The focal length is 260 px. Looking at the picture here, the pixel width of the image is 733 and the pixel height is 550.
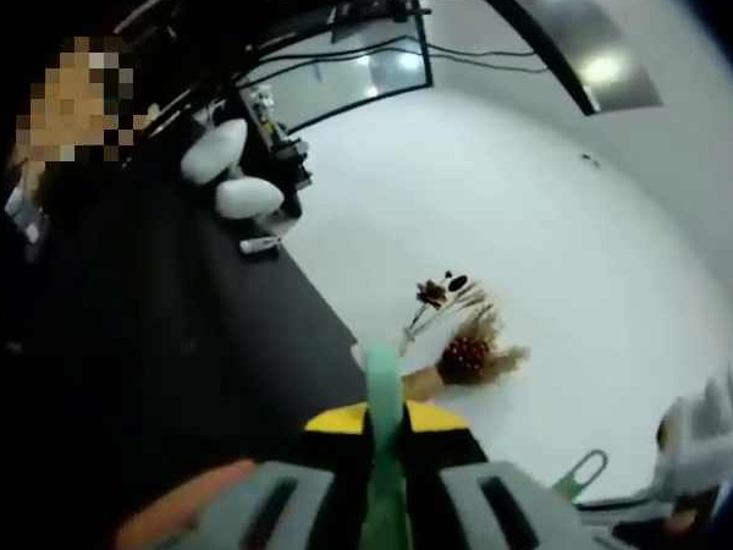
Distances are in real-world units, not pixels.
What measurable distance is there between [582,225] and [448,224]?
0.58m

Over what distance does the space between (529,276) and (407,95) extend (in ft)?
6.70

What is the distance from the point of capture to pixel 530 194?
89.8 centimetres

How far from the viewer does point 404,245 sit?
2.975 feet

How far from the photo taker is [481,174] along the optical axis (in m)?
1.04

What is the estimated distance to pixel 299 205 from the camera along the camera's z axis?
3.728 feet

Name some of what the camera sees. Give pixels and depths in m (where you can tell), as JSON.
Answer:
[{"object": "pale green plastic dustpan", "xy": [385, 474], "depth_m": 0.077}, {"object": "black tabletop", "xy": [169, 340]}, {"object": "white wall", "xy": [535, 230], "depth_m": 0.795}]

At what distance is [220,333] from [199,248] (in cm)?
6.1

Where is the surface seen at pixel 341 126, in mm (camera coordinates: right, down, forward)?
(-213, -1140, 1736)

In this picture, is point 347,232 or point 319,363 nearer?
point 319,363

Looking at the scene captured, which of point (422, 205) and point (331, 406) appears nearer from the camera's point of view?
point (331, 406)

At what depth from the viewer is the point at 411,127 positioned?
4.772 feet

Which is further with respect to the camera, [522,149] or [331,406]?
[522,149]

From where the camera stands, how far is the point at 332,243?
100.4 centimetres

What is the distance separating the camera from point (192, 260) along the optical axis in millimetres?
133

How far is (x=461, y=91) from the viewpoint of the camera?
5.713ft

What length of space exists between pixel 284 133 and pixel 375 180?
1.905 feet

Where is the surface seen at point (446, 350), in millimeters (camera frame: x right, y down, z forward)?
(171, 163, 519)
